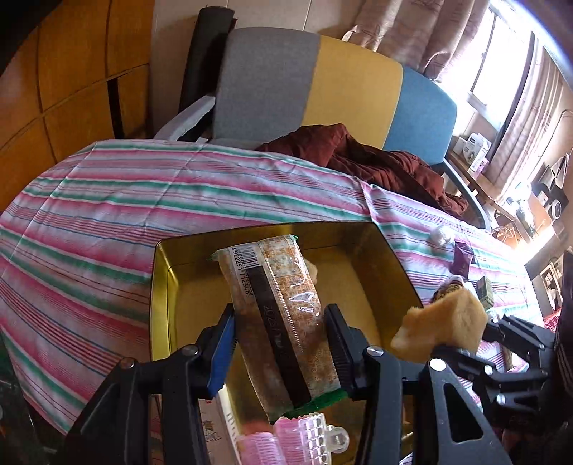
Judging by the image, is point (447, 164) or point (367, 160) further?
point (447, 164)

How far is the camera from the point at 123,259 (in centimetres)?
24.1

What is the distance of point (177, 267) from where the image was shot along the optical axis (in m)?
0.246

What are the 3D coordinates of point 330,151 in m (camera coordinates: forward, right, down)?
(0.516, 0.126, -0.254)

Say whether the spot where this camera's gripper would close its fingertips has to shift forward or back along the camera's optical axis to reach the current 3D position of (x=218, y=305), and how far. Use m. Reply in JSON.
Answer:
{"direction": "forward", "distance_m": 0.102}

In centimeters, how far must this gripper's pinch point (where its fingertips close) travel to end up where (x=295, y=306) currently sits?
2.3

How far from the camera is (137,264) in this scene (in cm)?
24.2

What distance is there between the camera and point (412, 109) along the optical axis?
70.5 centimetres

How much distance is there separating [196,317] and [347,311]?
177 mm

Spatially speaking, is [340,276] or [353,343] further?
[340,276]

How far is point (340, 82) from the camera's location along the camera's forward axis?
0.673 m

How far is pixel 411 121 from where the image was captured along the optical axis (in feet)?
2.431

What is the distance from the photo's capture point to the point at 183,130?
54.7 cm

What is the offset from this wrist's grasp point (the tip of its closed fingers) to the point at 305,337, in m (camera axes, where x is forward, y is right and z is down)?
(-0.027, 0.012, 0.009)

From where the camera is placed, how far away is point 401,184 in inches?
20.85

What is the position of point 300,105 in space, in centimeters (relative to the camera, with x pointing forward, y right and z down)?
(75.6, 7.6, -58.7)

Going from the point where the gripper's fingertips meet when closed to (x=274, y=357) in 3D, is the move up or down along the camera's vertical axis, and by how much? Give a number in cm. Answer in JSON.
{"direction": "down", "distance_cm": 1.8}

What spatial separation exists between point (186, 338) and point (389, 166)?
609 millimetres

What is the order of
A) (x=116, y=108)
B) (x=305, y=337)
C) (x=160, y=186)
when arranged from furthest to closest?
(x=116, y=108) → (x=160, y=186) → (x=305, y=337)

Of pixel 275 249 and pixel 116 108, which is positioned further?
pixel 116 108

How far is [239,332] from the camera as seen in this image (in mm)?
107

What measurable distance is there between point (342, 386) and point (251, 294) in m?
0.063

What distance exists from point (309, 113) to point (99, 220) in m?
0.833

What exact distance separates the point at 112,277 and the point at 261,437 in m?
0.252

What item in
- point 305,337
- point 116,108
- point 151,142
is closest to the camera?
point 305,337

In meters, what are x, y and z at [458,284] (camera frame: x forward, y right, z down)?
(0.251, 0.268, 0.052)

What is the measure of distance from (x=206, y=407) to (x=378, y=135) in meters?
1.042
